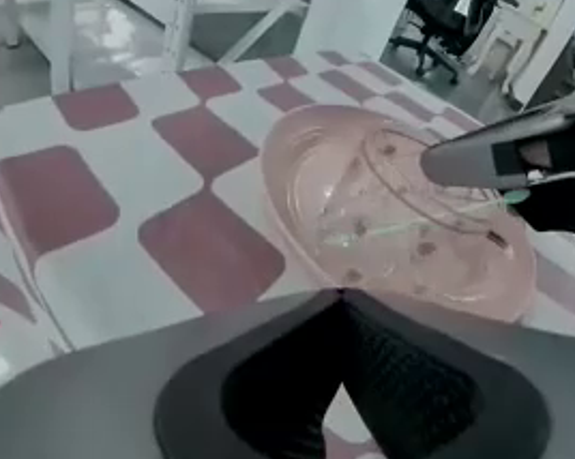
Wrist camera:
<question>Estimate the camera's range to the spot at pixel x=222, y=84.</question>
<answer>~13.2 in.</answer>
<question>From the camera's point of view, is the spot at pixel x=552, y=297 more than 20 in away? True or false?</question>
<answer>False.</answer>
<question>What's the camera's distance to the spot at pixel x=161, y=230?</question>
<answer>~8.1 in.</answer>
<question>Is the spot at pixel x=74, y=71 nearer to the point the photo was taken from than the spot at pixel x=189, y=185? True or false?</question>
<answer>False.</answer>
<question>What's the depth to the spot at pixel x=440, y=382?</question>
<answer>~2.8 in.</answer>
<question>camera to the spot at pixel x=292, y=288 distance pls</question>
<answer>~8.2 in.</answer>
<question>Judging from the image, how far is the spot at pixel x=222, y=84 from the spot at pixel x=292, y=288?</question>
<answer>~9.6 in.</answer>
